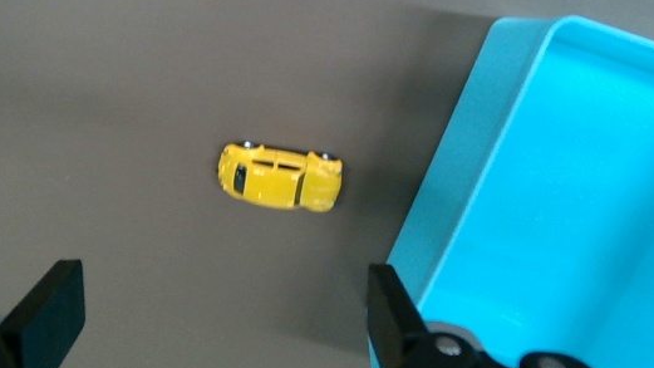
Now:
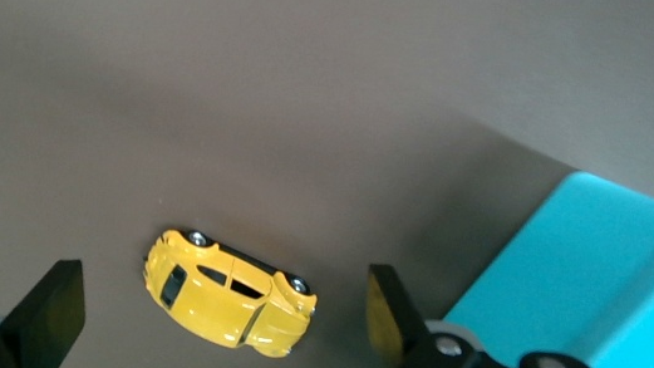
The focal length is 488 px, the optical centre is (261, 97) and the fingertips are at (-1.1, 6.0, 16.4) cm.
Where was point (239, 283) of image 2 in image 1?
[283, 165]
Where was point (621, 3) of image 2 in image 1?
out of view
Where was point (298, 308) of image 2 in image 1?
[329, 171]
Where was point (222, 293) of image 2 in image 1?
[273, 174]
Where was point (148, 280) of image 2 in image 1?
[223, 182]
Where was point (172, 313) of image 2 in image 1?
[244, 197]
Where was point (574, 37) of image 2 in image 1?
out of view
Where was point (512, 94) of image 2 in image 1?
out of view
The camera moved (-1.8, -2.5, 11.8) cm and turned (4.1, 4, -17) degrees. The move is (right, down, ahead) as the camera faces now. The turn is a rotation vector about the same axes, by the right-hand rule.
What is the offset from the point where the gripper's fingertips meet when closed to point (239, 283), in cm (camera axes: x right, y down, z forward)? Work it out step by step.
Same point in image 1: (283, 165)
Lens distortion: small
Corrected for the turn = (283, 165) rotated by (-4.1, -4, 17) degrees = (223, 199)
Shift in y = 199 - 283 = -84 px
Pixels from centre = 199 - 97 = 102 px
Depth = (focal length * move down - pixels from centre * move ahead) / shift = (488 * (-2.5) - 102 * 11.8) / (-84) = (-1220 - 1203.6) / (-84) = -2423.6 / (-84) = 28.9 cm
Right of the camera = (x - centre x) * depth / focal length = (239 - 261) * 28.9 / 488 = -1.3 cm
Down from the camera = (y - centre y) * depth / focal length = (283 - 97) * 28.9 / 488 = 11.0 cm
From the fingertips = (right, down, depth) - fingertips = (-1.3, 11.0, 28.9) - (-1.1, 6.0, 16.4) = (-0.2, 5.0, 12.5) cm
Would closing now pinch that exact spot? no
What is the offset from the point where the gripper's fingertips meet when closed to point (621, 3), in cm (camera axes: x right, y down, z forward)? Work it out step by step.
Same point in image 1: out of view, so can't triangulate
Depth by eye ≈ 26.8 cm
Right of the camera ≈ 20.1 cm
Down from the camera ≈ -5.3 cm
From the fingertips = (right, down, depth) - fingertips = (20.1, -5.3, 26.8) - (-1.1, 6.0, 16.4) = (21.2, -11.3, 10.4) cm
Would closing now pinch that exact spot? no
